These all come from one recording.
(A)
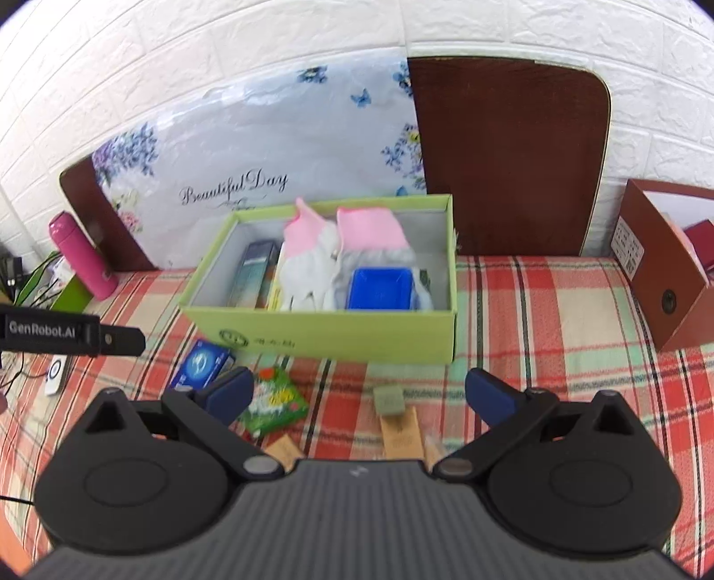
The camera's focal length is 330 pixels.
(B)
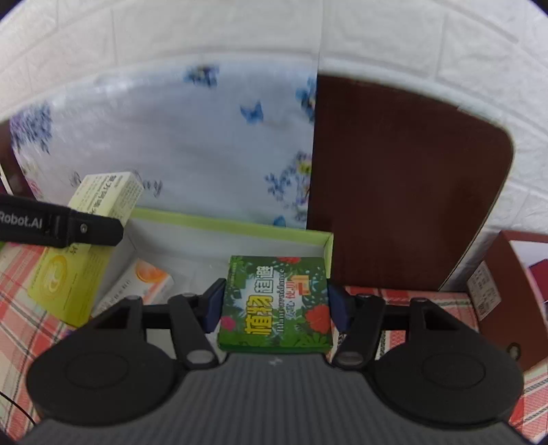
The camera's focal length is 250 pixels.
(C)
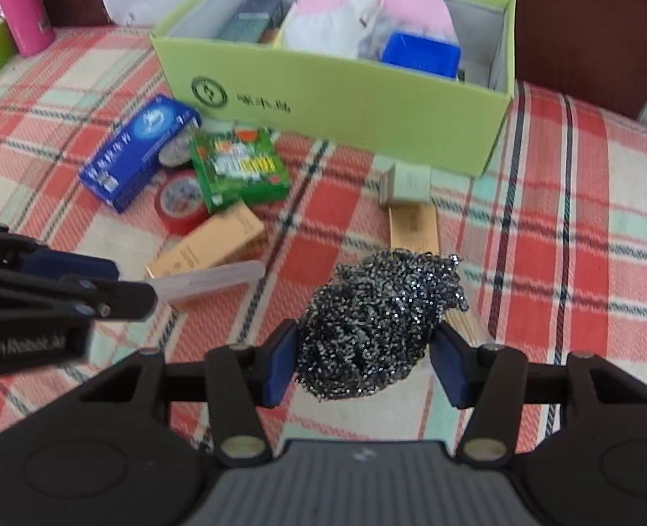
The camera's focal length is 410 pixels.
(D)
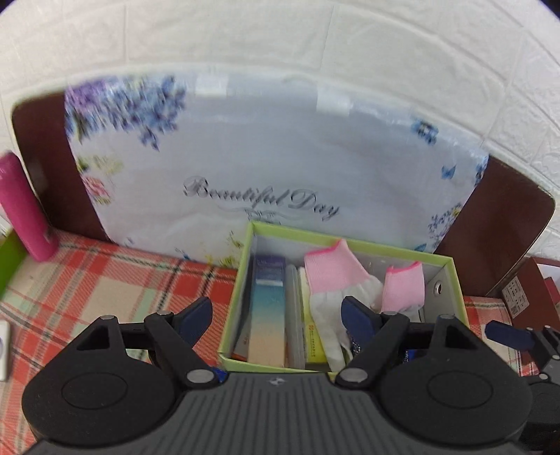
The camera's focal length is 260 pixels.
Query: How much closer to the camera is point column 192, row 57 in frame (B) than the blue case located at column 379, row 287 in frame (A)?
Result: 10.8 centimetres
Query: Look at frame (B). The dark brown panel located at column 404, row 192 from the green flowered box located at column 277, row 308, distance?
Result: 17.1 centimetres
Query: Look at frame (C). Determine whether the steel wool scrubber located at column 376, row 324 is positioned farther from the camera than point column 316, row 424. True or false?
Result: false
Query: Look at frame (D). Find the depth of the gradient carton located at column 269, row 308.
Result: 28.6 centimetres
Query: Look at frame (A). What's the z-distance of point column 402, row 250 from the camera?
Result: 33.6 centimetres
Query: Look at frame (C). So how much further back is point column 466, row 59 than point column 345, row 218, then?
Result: 6.5 centimetres
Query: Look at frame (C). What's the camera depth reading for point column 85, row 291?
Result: 13.1 centimetres
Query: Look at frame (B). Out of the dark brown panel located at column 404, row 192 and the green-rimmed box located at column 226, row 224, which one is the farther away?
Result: the green-rimmed box
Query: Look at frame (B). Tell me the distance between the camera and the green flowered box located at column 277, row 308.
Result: 11.8 centimetres
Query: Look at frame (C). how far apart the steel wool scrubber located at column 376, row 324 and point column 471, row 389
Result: 4.0 centimetres
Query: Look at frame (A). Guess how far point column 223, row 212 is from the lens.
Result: 42.0 centimetres
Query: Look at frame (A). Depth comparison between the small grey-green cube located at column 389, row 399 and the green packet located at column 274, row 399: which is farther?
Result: the green packet
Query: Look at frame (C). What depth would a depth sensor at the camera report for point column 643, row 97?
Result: 31.1 centimetres
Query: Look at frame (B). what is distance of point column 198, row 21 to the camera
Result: 16.1 centimetres
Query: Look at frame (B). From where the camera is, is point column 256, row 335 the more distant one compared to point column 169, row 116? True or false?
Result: false
